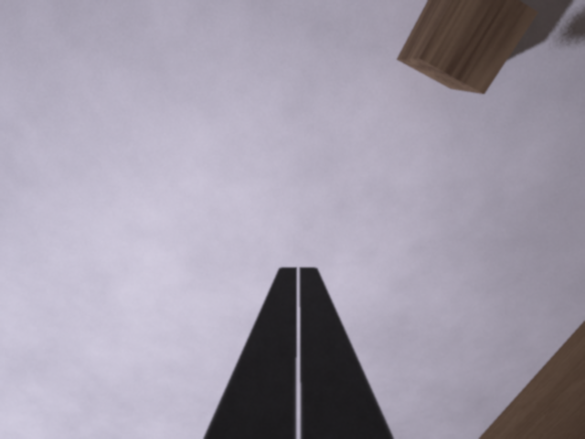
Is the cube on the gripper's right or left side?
right
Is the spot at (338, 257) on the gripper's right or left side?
right
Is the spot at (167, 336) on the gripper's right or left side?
left
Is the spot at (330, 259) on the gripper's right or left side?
right
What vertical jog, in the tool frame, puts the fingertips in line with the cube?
0.068 m up
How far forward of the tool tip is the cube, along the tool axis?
approx. 0.077 m
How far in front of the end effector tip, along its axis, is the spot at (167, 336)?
approx. 0.107 m
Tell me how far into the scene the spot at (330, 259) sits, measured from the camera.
approx. 0.229 m
